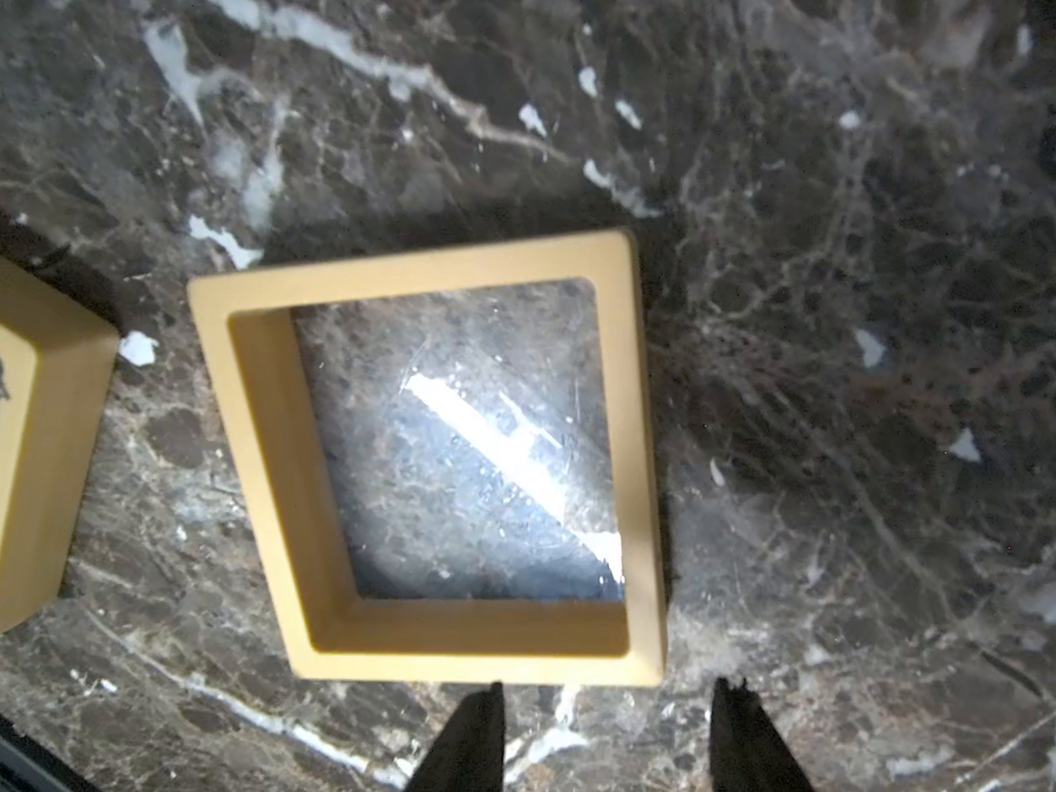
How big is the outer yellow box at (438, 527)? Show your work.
Real span ≈ 8.8 cm
Opposite edges: (410, 254), (455, 679)
Apparent span = √((455 - 410)² + (679 - 254)²) = 427 px
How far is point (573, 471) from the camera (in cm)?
13.2
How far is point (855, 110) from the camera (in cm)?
10.5
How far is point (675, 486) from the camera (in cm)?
12.9
